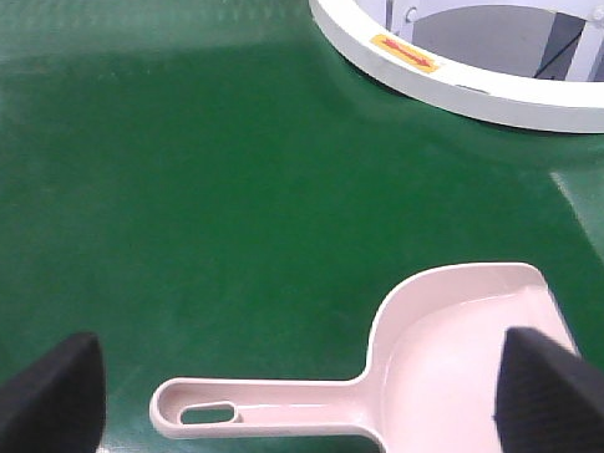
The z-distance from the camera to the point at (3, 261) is 51.1 cm.
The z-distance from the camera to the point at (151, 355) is 45.3 cm.
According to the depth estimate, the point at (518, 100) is 57.9 cm from the camera.
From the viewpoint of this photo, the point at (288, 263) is 50.7 cm away.
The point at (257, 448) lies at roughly 40.5 cm from the camera.
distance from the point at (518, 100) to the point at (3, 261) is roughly 47.7 cm
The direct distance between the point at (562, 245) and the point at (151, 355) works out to 33.8 cm.
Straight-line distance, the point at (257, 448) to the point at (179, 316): 12.1 cm.
